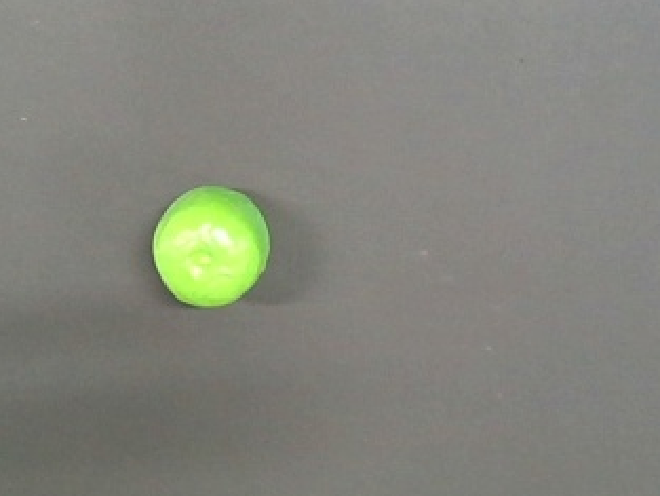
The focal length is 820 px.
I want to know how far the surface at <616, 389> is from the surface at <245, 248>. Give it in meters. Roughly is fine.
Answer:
0.30m.
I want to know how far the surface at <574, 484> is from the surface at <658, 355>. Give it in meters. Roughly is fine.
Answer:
0.12m.
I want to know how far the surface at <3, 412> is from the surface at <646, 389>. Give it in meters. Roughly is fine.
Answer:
0.48m.
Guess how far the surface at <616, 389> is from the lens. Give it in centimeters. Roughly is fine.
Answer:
61cm.
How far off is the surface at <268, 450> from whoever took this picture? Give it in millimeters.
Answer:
613mm.
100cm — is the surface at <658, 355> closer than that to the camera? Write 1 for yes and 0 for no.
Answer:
1
